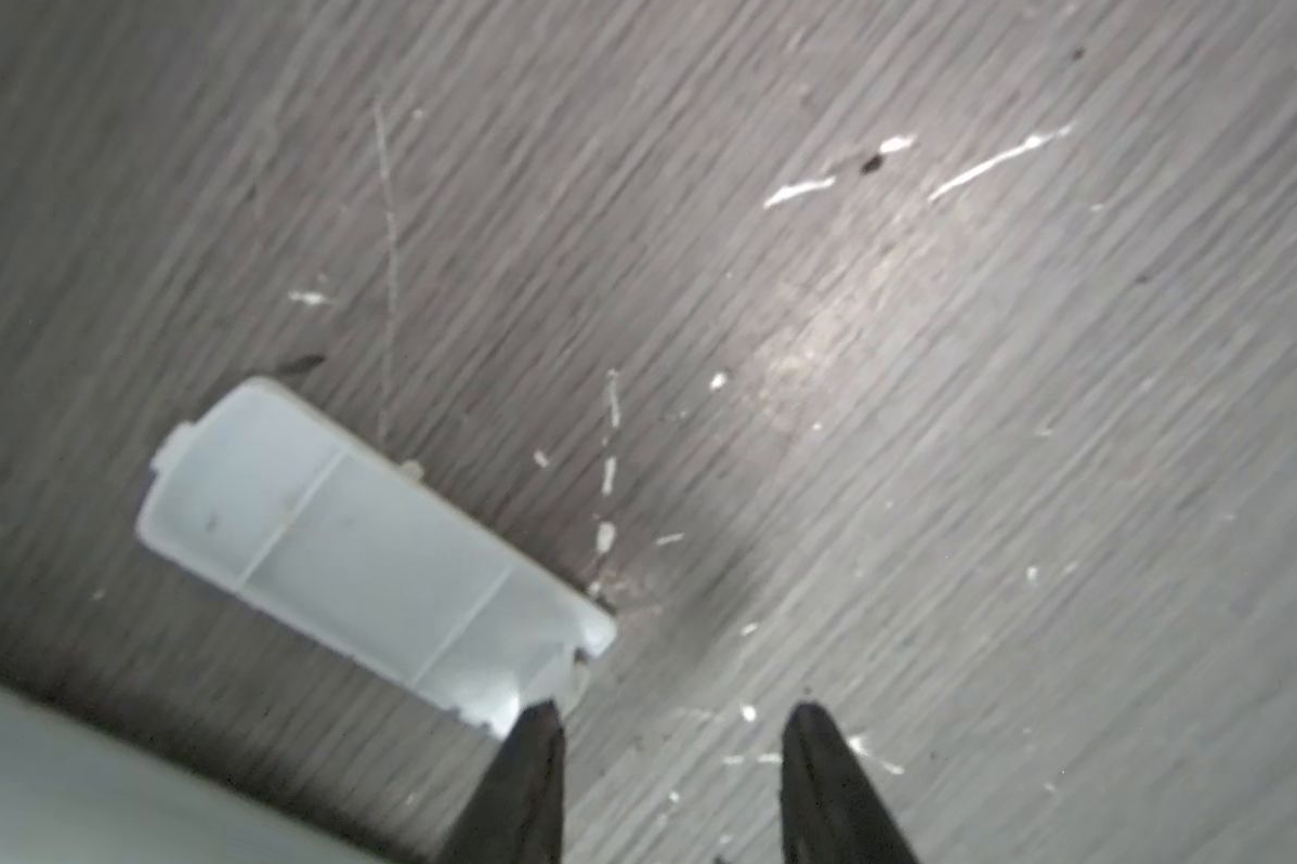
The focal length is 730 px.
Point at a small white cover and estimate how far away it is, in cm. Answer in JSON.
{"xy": [277, 505], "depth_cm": 9.4}
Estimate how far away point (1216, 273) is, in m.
0.105
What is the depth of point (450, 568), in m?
0.100
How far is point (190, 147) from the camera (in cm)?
8.1
